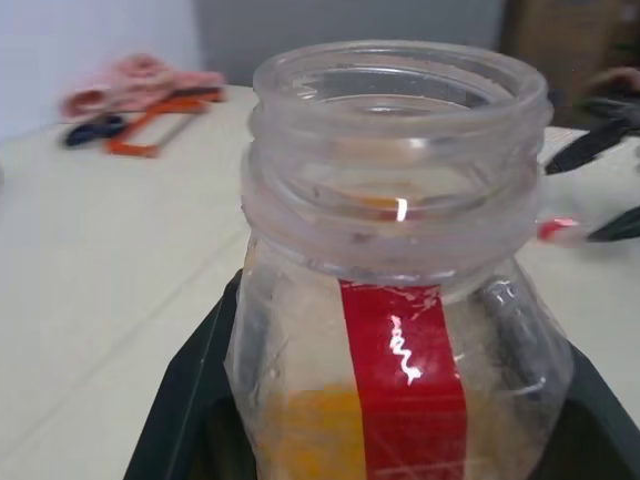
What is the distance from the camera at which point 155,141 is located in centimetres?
53.7

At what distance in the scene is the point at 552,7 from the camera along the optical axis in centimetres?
82.5

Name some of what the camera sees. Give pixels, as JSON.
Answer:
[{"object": "red label strip", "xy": [404, 396]}]

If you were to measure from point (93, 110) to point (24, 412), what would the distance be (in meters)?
0.490

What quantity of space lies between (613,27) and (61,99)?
98.6cm

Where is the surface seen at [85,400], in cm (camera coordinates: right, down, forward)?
(-12.5, 8.6, 23.4)

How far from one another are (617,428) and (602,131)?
332 mm

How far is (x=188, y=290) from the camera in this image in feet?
1.005

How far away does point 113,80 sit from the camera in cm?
62.9

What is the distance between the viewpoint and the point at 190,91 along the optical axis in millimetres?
667

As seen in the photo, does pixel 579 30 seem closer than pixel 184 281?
No

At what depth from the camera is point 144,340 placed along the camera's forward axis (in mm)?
268

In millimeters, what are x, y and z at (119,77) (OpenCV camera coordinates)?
(-294, -239, 637)

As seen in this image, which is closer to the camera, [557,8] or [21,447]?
[21,447]

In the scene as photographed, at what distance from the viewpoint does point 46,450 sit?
0.211 metres

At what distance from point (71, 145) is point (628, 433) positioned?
0.596 m

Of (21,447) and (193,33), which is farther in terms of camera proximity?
(193,33)

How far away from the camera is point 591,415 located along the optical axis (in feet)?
0.203
